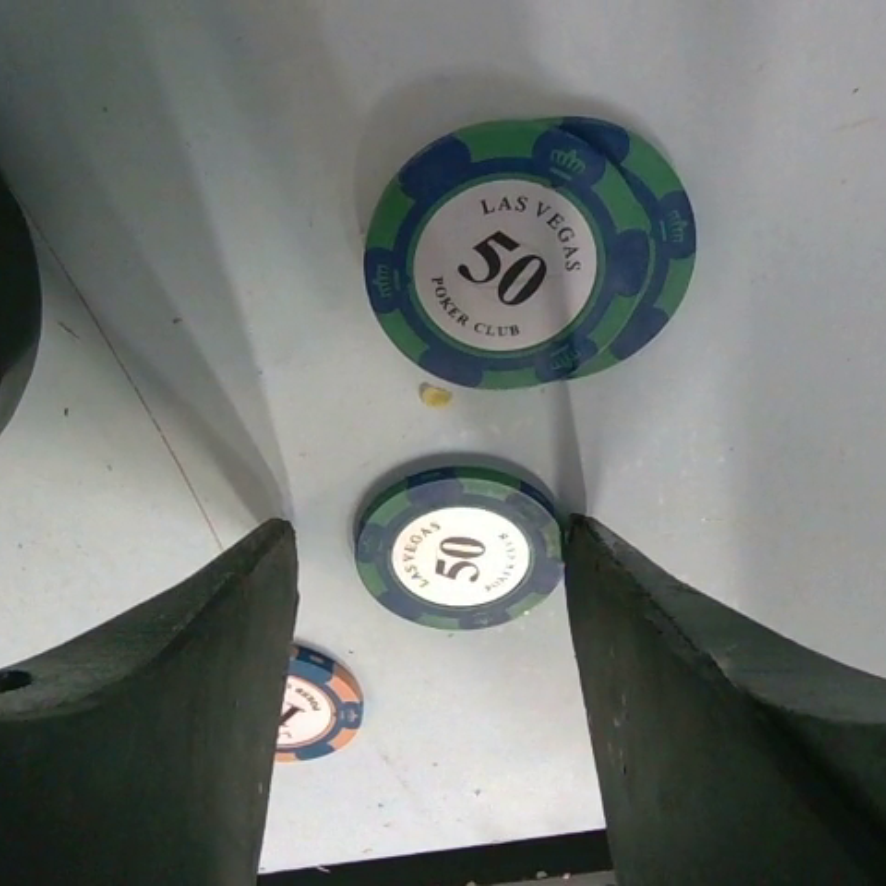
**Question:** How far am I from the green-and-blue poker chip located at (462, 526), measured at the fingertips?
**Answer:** 0.7 cm

